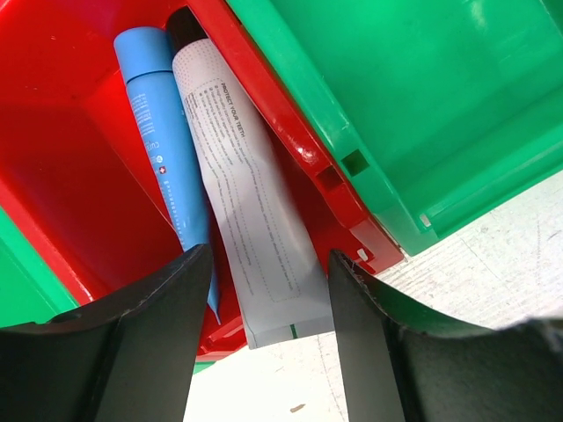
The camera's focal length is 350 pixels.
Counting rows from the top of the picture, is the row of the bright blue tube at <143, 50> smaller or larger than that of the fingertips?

smaller

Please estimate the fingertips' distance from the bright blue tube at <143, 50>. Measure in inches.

4.4

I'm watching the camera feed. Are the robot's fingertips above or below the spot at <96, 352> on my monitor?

above

